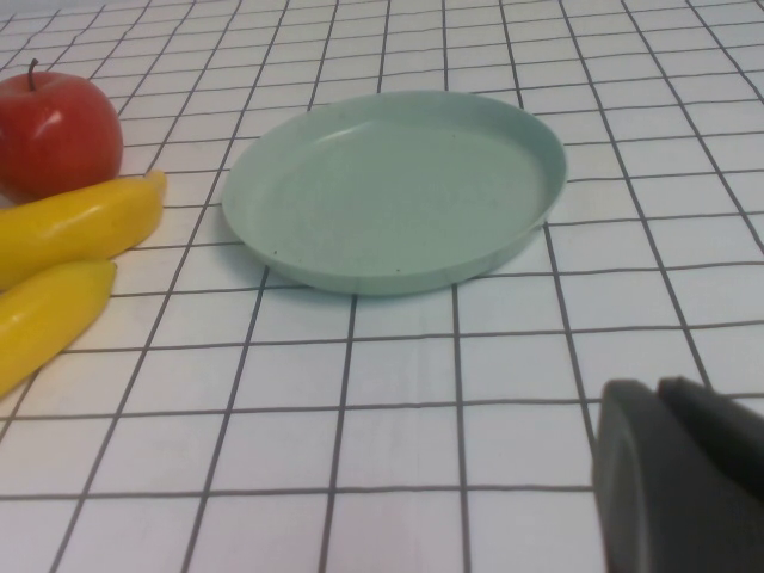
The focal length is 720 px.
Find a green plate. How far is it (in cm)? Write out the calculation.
Location: (394, 188)
Edge pixels: (222, 193), (559, 193)
Apparent size = 559 - 222 = 337 px
Real size: about 18.7 cm
Depth = focal length * real size / apparent size = 720 * 18.7 / 337 = 40.0 cm
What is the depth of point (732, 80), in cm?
50.2
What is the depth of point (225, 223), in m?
0.422
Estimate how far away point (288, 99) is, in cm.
56.0
